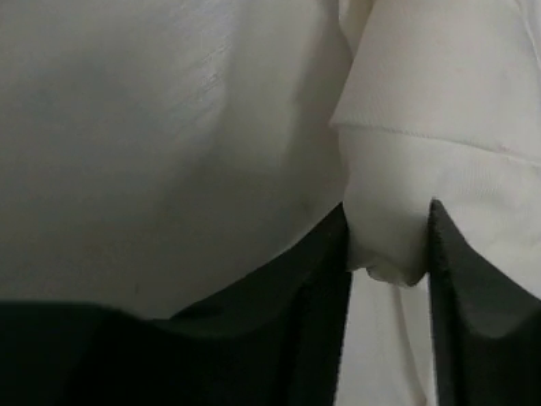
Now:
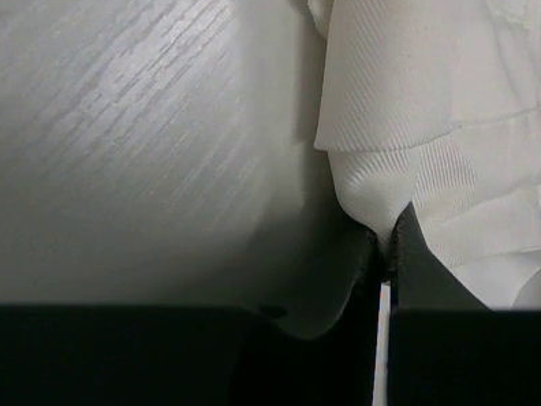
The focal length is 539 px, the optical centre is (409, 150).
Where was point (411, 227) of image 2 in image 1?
on the gripper
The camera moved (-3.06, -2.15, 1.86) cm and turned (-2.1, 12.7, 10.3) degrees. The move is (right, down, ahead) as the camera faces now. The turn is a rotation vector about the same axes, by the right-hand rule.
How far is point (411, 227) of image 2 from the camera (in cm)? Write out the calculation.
In image 1: it moves with the camera, so can't triangulate
Depth ≈ 12.1 cm
